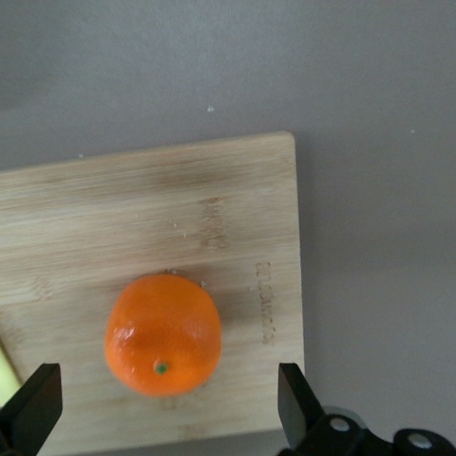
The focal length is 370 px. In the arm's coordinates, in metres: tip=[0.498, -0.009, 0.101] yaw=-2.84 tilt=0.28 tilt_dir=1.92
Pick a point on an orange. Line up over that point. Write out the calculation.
Orange: pixel (162, 337)
Going straight down, the gripper lands at: (174, 306)
Error right in the picture ≈ -0.007 m
Error up in the picture ≈ -0.013 m
Picture right, in the arm's axes = (cos(yaw), sin(yaw)) = (cos(-2.84), sin(-2.84)) = (-0.955, -0.297)
Picture up, in the arm's axes = (-sin(yaw), cos(yaw)) = (0.297, -0.955)
Move = error right × picture right + error up × picture up = -0.007 × (-0.955, -0.297) + (-0.013) × (0.297, -0.955) = (0.003, 0.014) m
Target = tip + move = (0.498, -0.009) + (0.003, 0.014) = (0.501, 0.005) m
Distance to move = √(0.003² + 0.014²) = 0.014 m
Lined up before moving (within 0.02 m)? 0.014 < 0.02, so yes
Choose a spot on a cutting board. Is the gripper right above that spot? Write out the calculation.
Cutting board: pixel (56, 237)
Going straight down, the gripper lands at: (174, 306)
Error right in the picture ≈ -0.078 m
Error up in the picture ≈ 0.028 m
Picture right, in the arm's axes = (cos(yaw), sin(yaw)) = (cos(-2.84), sin(-2.84)) = (-0.955, -0.297)
Picture up, in the arm's axes = (-sin(yaw), cos(yaw)) = (0.297, -0.955)
Move = error right × picture right + error up × picture up = -0.078 × (-0.955, -0.297) + 0.028 × (0.297, -0.955) = (0.083, -0.004) m
Target = tip + move = (0.498, -0.009) + (0.083, -0.004) = (0.581, -0.013) m
Distance to move = √(0.083² + (-0.004)²) = 0.083 m
Lined up (within 0.02 m)? 0.083 ≥ 0.02, so no
